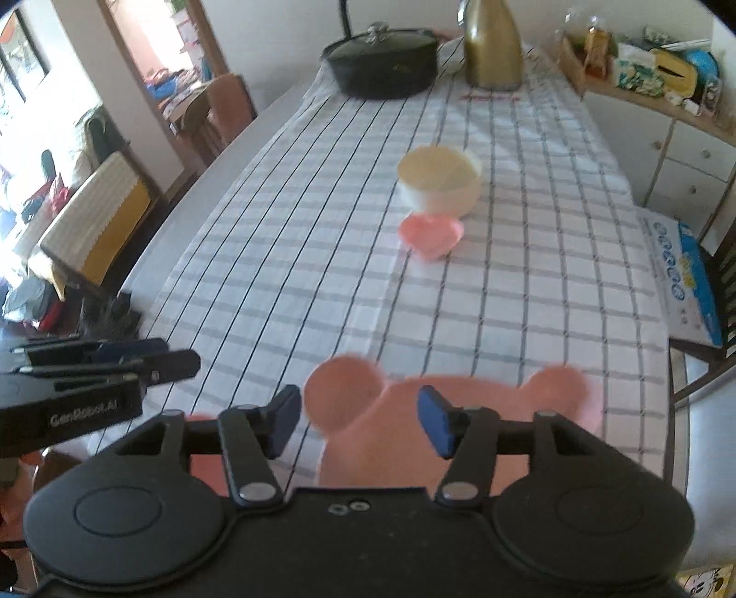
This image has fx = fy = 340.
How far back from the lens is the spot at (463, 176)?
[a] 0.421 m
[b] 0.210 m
a
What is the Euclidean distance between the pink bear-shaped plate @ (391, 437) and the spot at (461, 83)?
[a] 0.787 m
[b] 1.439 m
a
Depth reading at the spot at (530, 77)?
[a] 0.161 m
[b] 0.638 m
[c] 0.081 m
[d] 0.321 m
b
